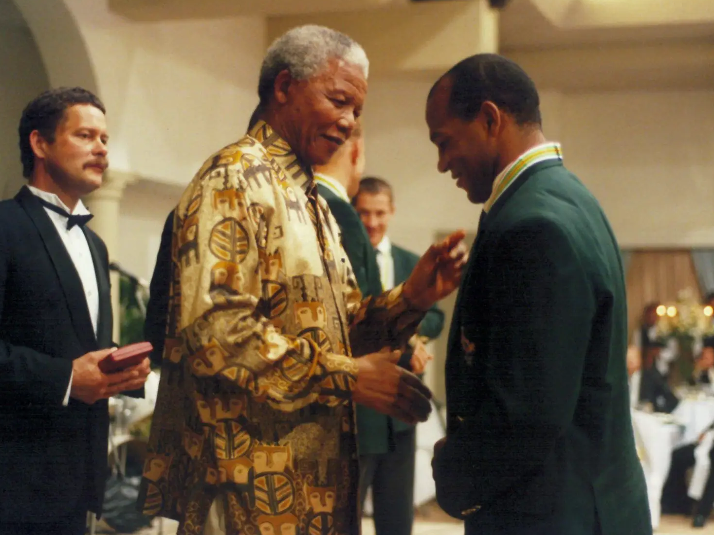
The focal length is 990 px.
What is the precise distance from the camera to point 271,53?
182 centimetres

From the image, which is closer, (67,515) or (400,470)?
(67,515)

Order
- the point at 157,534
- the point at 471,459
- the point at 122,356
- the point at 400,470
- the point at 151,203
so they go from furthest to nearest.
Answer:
the point at 151,203
the point at 157,534
the point at 400,470
the point at 122,356
the point at 471,459

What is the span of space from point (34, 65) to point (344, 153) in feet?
12.5

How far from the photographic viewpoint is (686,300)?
9490mm

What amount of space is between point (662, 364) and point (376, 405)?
761 cm

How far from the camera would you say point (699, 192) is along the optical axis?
32.6 ft

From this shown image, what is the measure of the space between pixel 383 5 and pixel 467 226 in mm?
3236

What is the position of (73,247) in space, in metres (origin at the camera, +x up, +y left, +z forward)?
(0.04, 0.64, 2.23)

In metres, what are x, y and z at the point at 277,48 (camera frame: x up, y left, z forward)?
(0.40, 0.15, 1.81)

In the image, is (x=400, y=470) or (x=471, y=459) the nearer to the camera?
(x=471, y=459)

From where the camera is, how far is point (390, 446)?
2.98 metres

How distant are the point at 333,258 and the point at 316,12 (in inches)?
223

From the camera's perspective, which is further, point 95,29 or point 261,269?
point 95,29

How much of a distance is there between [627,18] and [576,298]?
728cm

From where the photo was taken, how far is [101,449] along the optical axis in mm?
2194

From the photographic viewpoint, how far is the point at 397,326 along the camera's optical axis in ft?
6.65

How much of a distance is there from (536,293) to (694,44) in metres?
8.19

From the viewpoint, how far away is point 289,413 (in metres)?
1.73

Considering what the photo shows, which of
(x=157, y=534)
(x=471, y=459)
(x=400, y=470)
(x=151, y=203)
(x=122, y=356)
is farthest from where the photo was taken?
(x=151, y=203)

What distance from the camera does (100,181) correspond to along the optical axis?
7.40 feet

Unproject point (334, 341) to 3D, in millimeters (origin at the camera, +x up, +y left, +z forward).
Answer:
(-134, 40, 1788)

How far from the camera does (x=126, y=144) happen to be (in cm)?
575
